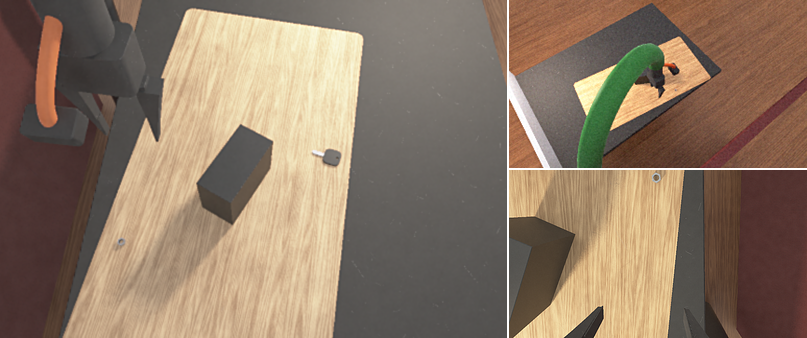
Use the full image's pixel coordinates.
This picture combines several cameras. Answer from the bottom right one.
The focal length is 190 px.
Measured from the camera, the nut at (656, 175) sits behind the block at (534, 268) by 0.042 m.
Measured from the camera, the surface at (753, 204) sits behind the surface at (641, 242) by 0.470 m.
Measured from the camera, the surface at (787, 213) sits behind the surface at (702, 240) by 0.289 m.
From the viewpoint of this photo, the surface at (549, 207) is 0.222 m away.
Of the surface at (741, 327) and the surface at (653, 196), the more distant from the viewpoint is the surface at (741, 327).
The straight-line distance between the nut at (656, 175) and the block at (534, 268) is 0.155 m.
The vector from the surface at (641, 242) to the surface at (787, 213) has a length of 0.489 m.
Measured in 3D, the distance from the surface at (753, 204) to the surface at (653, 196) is 0.617 m.
